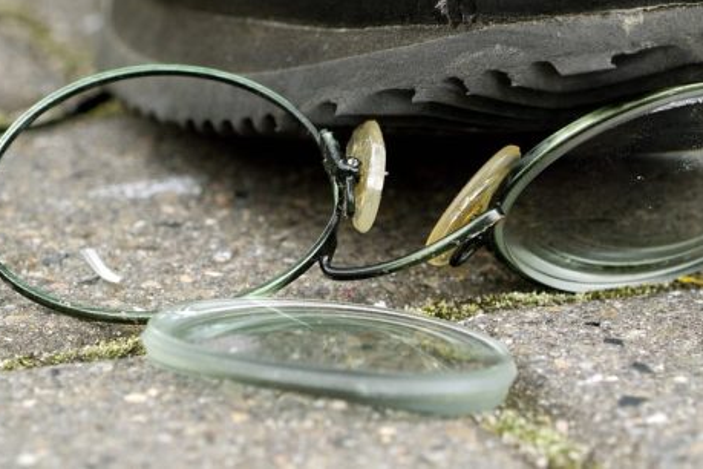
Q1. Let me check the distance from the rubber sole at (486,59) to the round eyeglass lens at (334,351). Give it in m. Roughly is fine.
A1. 0.04 meters.

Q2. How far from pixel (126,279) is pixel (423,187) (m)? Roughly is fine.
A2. 0.05 meters.

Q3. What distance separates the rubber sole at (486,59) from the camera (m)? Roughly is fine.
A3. 0.27 meters.

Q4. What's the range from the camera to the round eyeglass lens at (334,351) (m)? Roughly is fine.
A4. 0.26 meters.

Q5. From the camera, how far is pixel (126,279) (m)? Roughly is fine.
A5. 0.29 meters.

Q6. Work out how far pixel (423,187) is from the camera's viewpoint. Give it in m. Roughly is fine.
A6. 0.32 meters.

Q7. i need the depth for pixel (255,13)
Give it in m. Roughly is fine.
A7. 0.31 meters.

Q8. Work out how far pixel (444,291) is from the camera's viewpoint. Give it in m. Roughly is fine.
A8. 0.29 meters.

